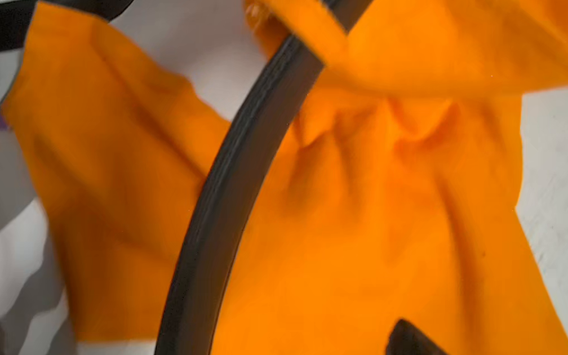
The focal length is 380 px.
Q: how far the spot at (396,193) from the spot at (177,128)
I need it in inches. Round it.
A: 6
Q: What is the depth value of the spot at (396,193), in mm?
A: 259
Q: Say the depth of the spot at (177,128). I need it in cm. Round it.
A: 25
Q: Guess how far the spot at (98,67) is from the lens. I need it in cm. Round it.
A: 26
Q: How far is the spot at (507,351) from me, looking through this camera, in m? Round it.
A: 0.26
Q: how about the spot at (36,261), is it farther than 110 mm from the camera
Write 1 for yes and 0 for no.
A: 1
